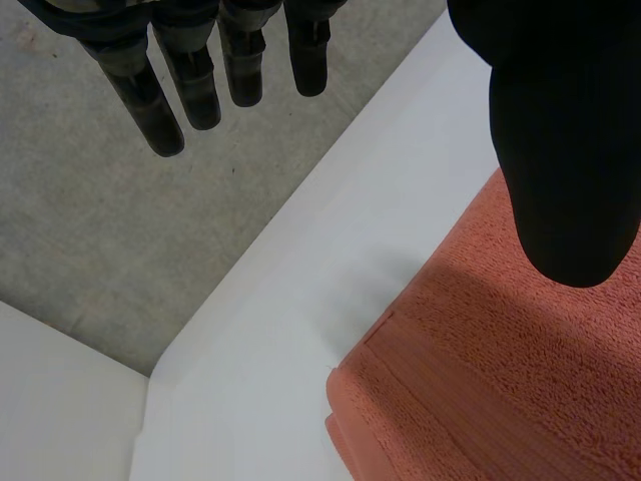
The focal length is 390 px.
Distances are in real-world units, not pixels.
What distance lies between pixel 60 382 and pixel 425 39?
2.457 feet

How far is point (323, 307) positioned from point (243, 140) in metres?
0.372

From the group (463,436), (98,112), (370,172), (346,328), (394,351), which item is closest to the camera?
(463,436)

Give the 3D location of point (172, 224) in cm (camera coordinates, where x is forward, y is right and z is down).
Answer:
(62.1, -23.5, -3.0)

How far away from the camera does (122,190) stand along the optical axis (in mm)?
585

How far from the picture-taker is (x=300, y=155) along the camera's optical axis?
0.663 meters

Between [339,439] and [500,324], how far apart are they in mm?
120

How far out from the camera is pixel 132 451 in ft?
1.555

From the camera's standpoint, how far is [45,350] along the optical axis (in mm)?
539

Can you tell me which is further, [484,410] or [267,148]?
[267,148]

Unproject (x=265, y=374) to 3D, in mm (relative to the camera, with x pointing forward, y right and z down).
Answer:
(359, -51, 119)

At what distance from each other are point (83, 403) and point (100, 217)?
0.259 meters

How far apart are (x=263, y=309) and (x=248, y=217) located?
0.803 ft

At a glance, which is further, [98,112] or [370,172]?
[98,112]

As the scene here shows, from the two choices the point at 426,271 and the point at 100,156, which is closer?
the point at 426,271

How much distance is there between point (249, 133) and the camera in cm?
62.8

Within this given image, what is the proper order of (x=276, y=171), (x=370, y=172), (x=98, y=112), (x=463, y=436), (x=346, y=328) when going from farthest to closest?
(x=276, y=171)
(x=98, y=112)
(x=370, y=172)
(x=346, y=328)
(x=463, y=436)

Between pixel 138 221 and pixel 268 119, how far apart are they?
0.259 meters

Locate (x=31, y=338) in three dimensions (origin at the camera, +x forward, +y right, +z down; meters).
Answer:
(0.538, -0.401, 0.130)

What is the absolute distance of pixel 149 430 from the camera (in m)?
0.487

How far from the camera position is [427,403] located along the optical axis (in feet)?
0.693

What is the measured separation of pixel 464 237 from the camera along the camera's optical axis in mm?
271

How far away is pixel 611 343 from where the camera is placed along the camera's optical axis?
169 millimetres
